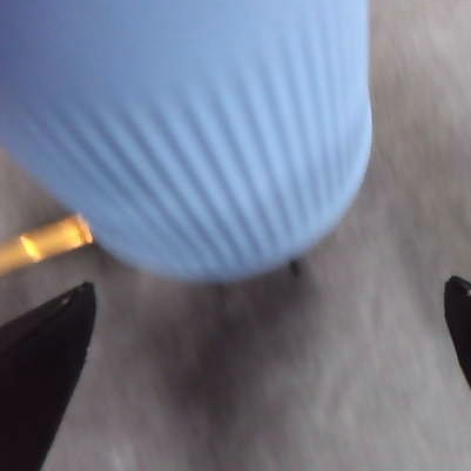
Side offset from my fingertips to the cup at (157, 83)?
1.5cm to the left

